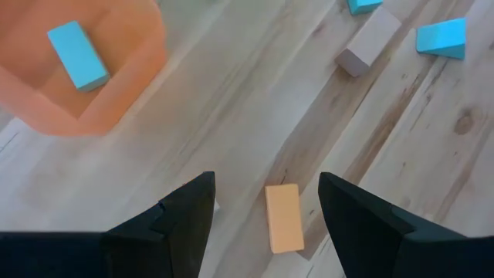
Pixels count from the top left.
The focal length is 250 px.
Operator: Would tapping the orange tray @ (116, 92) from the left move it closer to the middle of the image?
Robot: yes
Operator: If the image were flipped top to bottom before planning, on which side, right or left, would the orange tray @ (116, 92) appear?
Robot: left
